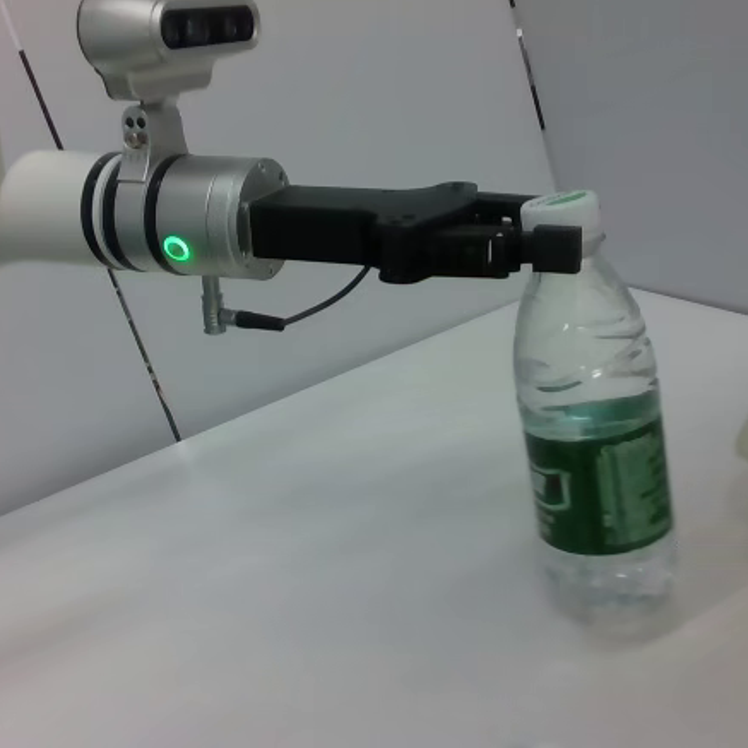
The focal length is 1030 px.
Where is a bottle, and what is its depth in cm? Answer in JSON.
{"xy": [582, 353], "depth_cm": 42.6}
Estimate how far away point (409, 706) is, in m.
0.47
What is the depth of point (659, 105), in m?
0.79
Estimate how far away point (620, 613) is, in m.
0.47
